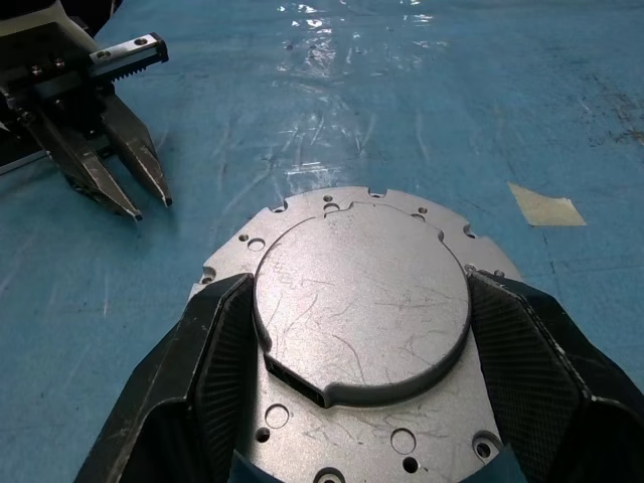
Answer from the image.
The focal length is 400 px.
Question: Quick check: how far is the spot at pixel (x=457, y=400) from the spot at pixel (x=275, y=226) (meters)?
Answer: 0.066 m

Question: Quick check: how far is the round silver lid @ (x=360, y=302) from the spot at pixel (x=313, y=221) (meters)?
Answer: 0.030 m

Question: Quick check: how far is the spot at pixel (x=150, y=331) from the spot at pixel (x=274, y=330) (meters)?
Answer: 0.082 m

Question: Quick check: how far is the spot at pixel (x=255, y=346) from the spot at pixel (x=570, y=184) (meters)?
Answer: 0.177 m

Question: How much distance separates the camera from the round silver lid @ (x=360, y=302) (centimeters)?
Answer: 9.4 cm

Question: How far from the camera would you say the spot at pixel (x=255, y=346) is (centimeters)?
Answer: 9.4 cm

